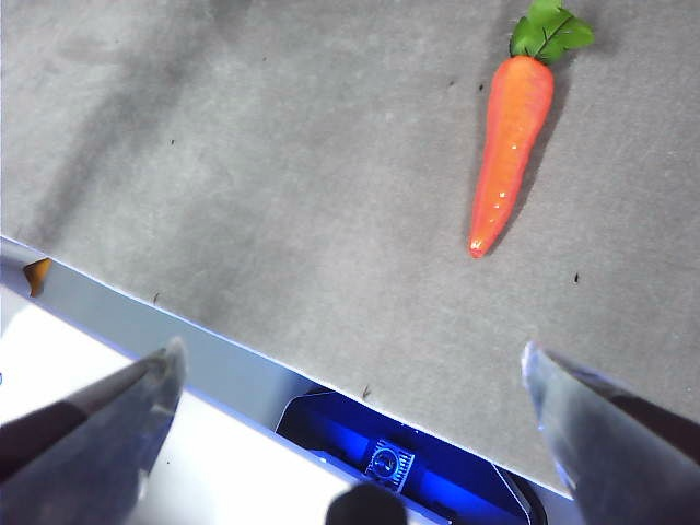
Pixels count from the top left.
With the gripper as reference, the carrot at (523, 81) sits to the right.
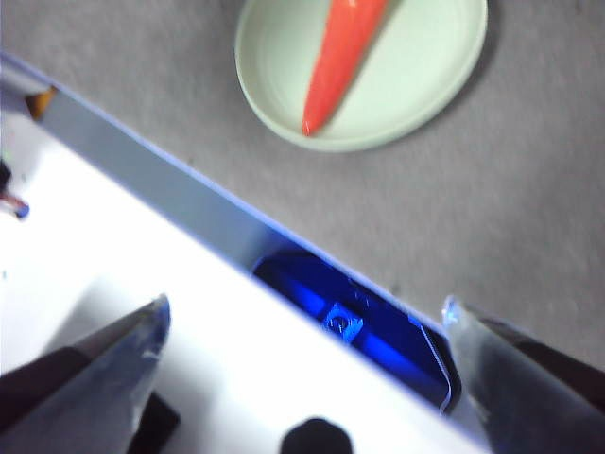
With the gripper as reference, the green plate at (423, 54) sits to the right.
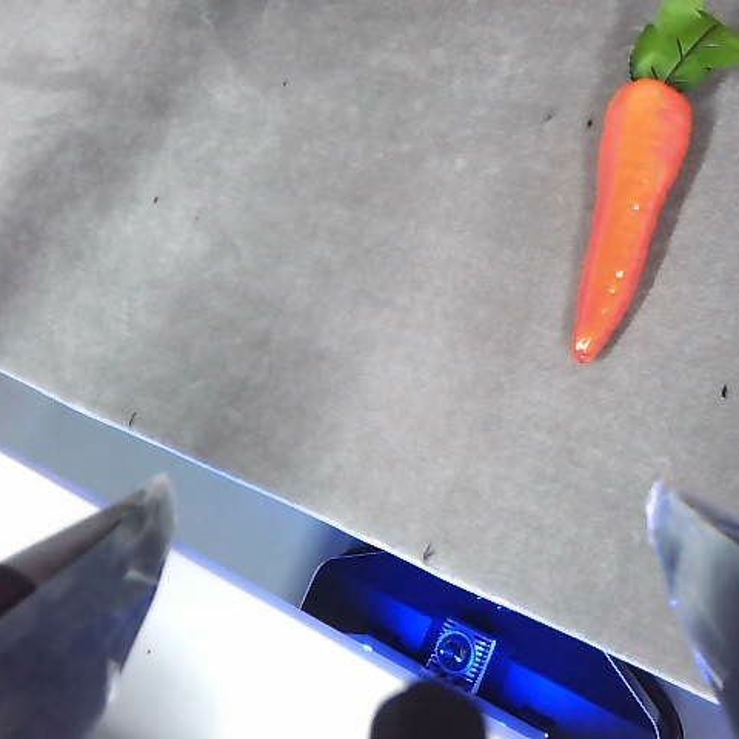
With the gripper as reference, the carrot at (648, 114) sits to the right.
